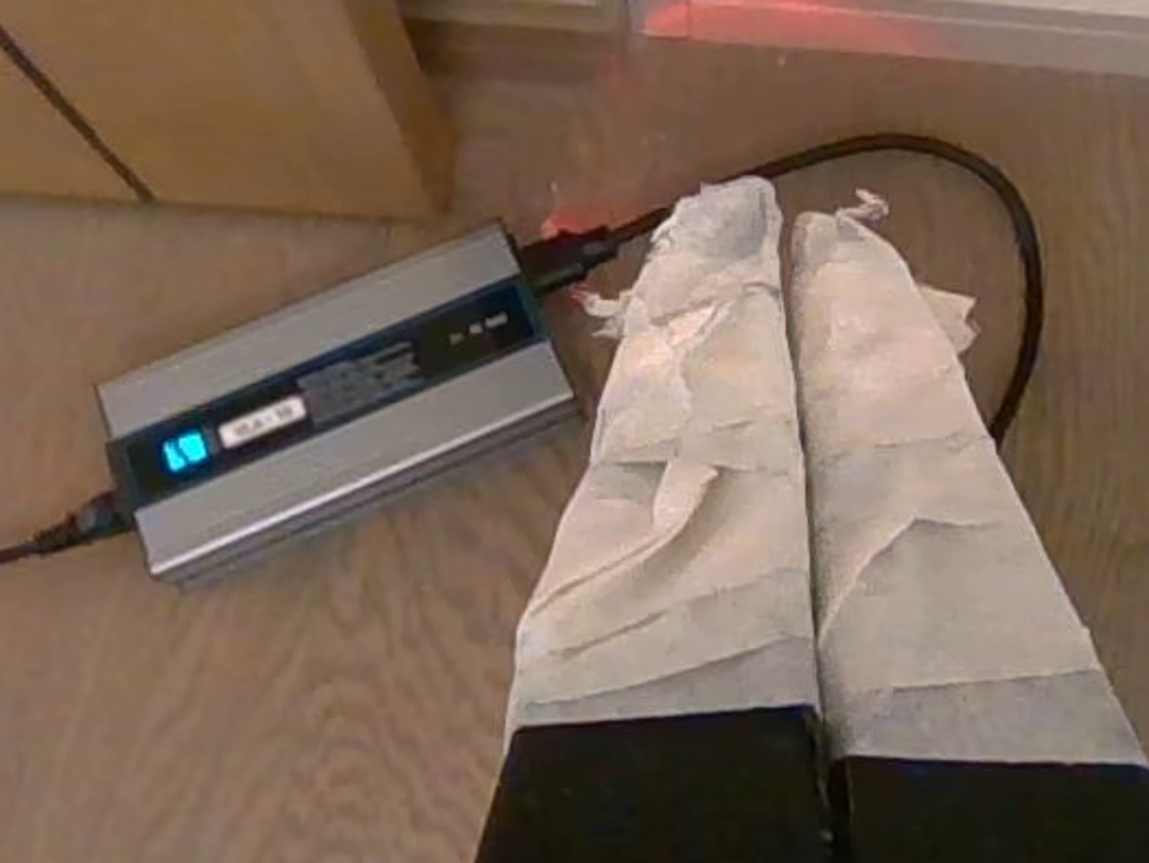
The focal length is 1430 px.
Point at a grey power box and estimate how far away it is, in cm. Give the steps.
Location: (392, 375)
Opposite edges: (118, 495), (540, 318)
Size in pixels = sqrt((540 - 118)**2 + (495 - 318)**2) = 458 px
Real size ~ 22.1 cm
Depth = focal length * real size / size in pixels = 1430 * 22.1 / 458 = 69.0 cm
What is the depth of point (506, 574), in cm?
72.5
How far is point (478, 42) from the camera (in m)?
0.804
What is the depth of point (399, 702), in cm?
70.5
